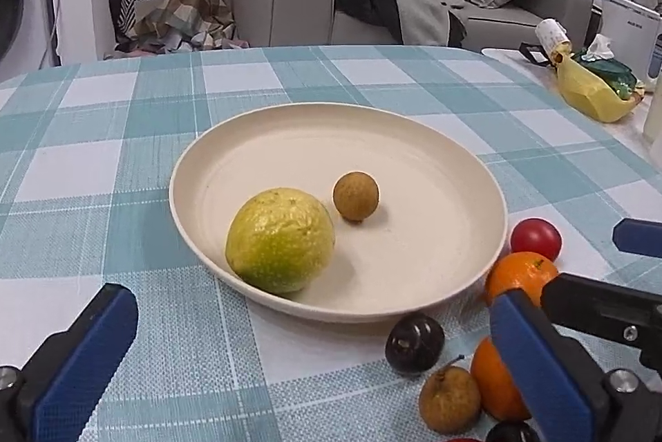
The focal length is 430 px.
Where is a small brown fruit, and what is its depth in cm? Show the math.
Position in the image: (356, 196)
Edge pixels: (338, 179), (372, 213)
Span in pixels = √((372 − 338)² + (213 − 179)²) = 48 px
Actual span ≈ 2.8 cm
Depth = focal length × actual span ÷ span in pixels = 430 × 2.8 ÷ 48 = 25.1 cm
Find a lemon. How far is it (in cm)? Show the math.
Position in the image: (280, 239)
Edge pixels: (258, 289), (304, 192)
Span in pixels = √((304 − 258)² + (289 − 192)²) = 107 px
Actual span ≈ 4.7 cm
Depth = focal length × actual span ÷ span in pixels = 430 × 4.7 ÷ 107 = 18.9 cm
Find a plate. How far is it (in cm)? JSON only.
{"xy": [436, 173], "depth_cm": 29.1}
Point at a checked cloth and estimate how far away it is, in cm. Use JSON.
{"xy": [63, 173], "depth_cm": 27.2}
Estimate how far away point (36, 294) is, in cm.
18.3
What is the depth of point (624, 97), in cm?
61.7
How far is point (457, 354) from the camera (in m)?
0.178
